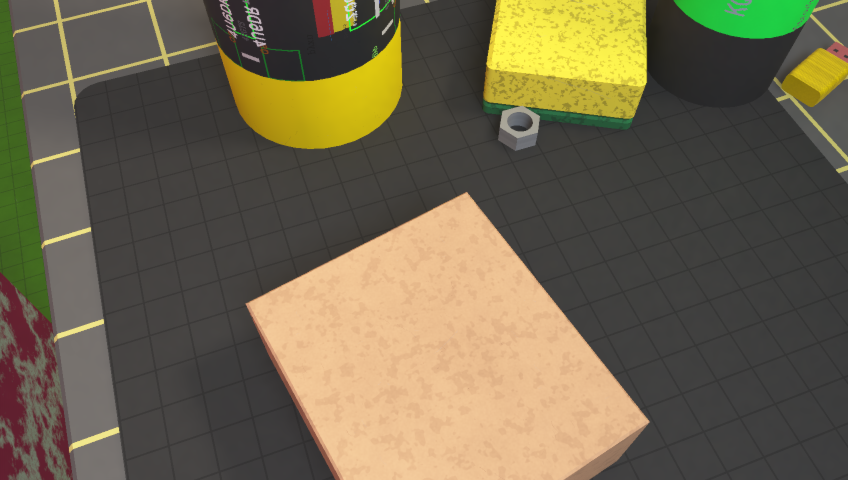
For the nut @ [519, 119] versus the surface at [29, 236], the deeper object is the surface at [29, 236].
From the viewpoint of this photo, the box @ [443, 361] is 21.1 cm away.
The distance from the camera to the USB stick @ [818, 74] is 31.8 cm.
